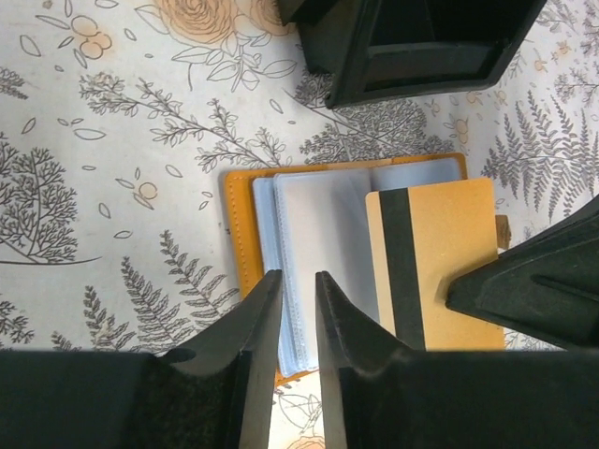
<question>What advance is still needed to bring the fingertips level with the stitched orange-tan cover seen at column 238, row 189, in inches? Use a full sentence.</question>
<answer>The remaining forward travel before the fingers are even with the stitched orange-tan cover seen at column 238, row 189 is 2.2 inches.</answer>
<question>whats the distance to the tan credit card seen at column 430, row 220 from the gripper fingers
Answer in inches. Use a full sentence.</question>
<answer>The distance separating the tan credit card seen at column 430, row 220 from the fingertips is 2.6 inches.</answer>
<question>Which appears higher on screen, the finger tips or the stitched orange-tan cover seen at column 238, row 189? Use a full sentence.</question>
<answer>In the image, the stitched orange-tan cover seen at column 238, row 189 appears higher than the finger tips.</answer>
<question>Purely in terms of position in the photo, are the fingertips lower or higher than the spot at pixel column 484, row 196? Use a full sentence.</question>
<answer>In the photo, the fingertips appear lower than the spot at pixel column 484, row 196.</answer>
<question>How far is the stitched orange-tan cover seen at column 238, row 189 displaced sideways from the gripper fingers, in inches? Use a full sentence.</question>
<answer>The lateral shift required before the jaws line up with the stitched orange-tan cover seen at column 238, row 189 is 1.2 inches left.</answer>
